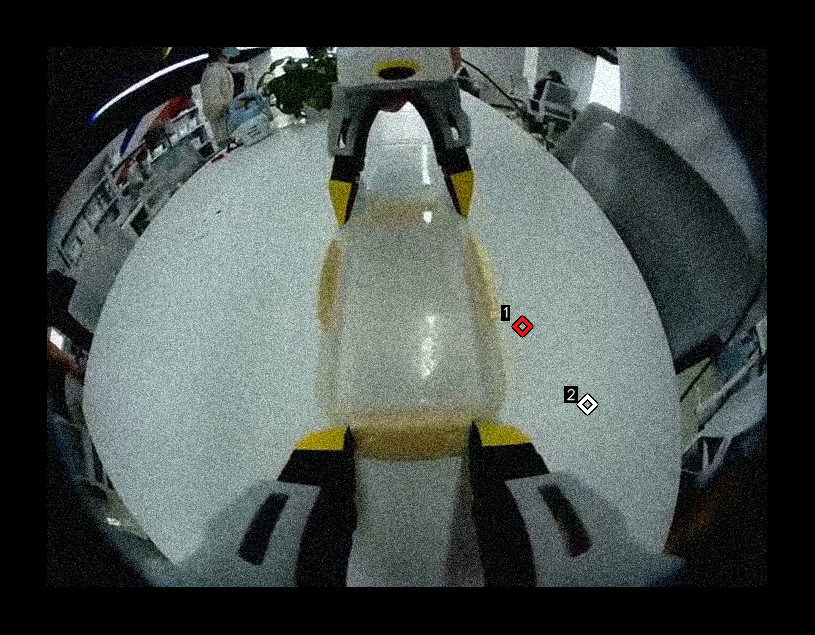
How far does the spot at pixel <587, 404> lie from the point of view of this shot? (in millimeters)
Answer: Approximately 124 millimetres.
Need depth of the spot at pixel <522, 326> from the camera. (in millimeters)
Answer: Roughly 154 millimetres from the viewpoint.
